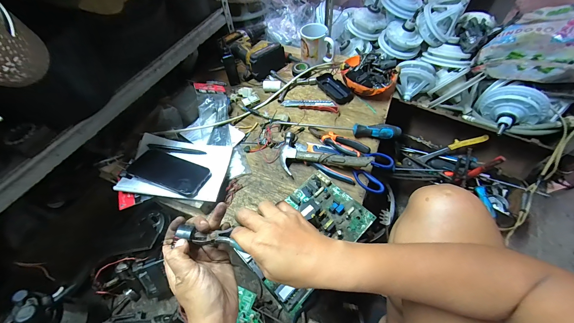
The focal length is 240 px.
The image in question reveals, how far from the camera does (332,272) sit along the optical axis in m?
0.27

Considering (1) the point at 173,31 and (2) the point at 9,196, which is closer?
(2) the point at 9,196

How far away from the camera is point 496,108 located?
69.7cm

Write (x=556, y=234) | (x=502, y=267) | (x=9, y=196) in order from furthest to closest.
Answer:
1. (x=556, y=234)
2. (x=9, y=196)
3. (x=502, y=267)

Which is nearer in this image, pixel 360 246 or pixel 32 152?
pixel 360 246

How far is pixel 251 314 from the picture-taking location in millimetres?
593

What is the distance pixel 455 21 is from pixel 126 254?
120.1 centimetres

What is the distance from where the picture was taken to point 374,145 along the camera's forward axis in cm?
59.4

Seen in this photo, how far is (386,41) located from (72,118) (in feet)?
3.10

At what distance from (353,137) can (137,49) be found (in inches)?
24.60

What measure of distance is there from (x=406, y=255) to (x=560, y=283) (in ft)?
0.45

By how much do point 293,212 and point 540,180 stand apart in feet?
2.54

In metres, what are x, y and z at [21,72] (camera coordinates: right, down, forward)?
(-0.378, -0.127, 0.349)

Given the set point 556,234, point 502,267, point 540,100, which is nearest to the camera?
point 502,267

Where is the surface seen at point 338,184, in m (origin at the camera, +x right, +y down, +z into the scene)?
(0.115, 0.052, 0.546)

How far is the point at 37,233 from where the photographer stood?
2.016 ft

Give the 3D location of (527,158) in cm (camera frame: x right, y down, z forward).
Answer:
(69.5, -1.0, 70.8)

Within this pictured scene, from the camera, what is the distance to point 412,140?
2.865 ft

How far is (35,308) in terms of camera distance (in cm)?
51.2

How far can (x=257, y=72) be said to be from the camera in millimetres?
744

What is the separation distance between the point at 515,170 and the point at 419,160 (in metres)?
0.28

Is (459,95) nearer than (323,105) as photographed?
No

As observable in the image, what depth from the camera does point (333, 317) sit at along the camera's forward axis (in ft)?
2.23
